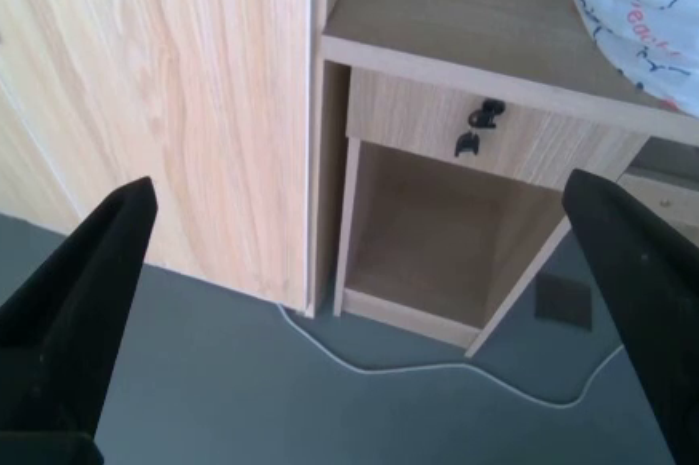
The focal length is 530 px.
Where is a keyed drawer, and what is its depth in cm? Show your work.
Pixel: (407, 114)
Opposite edges: (349, 98), (625, 168)
Apparent size = √((625 − 349)² + (168 − 98)²) = 285 px
Actual size ≈ 29.2 cm
Depth = focal length × actual size ÷ apparent size = 530 × 29.2 ÷ 285 = 54.3 cm
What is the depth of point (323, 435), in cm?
98.2
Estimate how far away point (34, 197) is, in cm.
97.9
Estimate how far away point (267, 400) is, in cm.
101.0
